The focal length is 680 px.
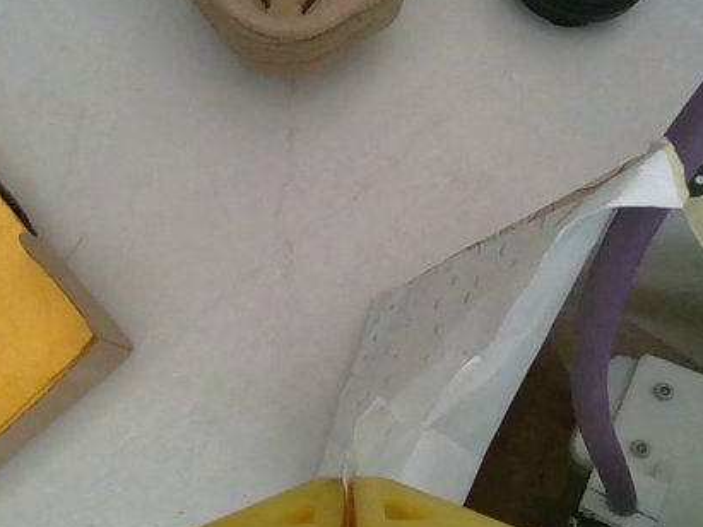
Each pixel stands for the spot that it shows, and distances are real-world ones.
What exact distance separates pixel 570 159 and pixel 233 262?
196mm

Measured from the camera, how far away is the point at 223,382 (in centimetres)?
34.0

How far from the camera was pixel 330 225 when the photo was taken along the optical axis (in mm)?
361

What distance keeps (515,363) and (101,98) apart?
1.052 ft

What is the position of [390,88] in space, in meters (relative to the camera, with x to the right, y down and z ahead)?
(0.022, -0.099, 0.380)

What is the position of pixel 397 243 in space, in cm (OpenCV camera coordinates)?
(2.5, -1.1, 36.2)

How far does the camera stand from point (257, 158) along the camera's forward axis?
365 mm

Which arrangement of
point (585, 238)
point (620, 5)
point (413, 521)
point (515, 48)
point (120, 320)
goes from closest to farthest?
1. point (413, 521)
2. point (585, 238)
3. point (120, 320)
4. point (620, 5)
5. point (515, 48)

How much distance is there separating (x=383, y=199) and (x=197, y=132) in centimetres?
10.8

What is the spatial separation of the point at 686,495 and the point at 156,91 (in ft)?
1.028

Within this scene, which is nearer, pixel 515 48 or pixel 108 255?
pixel 108 255

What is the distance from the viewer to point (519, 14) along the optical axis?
39.6 centimetres

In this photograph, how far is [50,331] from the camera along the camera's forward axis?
311 mm

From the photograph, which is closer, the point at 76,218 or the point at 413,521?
the point at 413,521

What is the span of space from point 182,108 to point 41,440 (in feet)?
0.613

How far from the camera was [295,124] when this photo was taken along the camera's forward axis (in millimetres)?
371

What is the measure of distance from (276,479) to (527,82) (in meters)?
0.259

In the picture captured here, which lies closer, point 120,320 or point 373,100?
point 120,320

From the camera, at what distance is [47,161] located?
0.356m

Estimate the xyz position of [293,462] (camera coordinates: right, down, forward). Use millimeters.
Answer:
(-29, 99, 335)

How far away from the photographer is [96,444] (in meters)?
0.329

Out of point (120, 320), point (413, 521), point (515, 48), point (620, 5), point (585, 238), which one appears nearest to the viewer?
point (413, 521)

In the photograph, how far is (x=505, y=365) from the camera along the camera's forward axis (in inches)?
4.37
